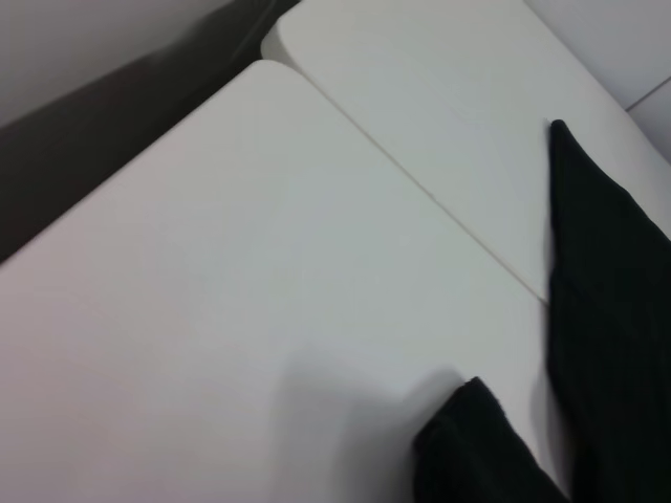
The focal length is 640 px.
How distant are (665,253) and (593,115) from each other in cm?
21.2

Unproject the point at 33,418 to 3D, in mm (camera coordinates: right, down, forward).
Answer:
(-75, 42, 165)

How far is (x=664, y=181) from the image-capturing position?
0.791 metres

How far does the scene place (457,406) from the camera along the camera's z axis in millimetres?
276

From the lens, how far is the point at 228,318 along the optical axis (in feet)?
0.740

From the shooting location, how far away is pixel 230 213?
25.6 cm

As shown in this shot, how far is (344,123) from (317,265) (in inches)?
4.64

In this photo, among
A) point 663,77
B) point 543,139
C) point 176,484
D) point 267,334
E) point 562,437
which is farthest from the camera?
point 663,77

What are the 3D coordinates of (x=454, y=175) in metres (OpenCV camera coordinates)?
(0.082, -0.052, 0.415)

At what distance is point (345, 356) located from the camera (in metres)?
0.254

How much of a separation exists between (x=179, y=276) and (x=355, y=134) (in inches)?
6.81

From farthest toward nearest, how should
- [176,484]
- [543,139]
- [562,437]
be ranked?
[543,139] → [562,437] → [176,484]

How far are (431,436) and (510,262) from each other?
7.09 inches

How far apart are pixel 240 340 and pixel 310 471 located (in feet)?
0.164

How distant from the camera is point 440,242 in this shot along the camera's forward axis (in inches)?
14.04

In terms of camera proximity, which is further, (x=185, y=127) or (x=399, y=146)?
(x=399, y=146)

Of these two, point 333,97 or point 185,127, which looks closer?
point 185,127

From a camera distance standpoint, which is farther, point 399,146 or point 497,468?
point 399,146

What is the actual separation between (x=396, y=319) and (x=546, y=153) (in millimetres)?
335

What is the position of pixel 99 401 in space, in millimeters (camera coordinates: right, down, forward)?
(-64, 41, 179)

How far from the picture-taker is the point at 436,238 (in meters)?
0.355

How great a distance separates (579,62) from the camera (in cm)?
85.2

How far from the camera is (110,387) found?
18.3 cm
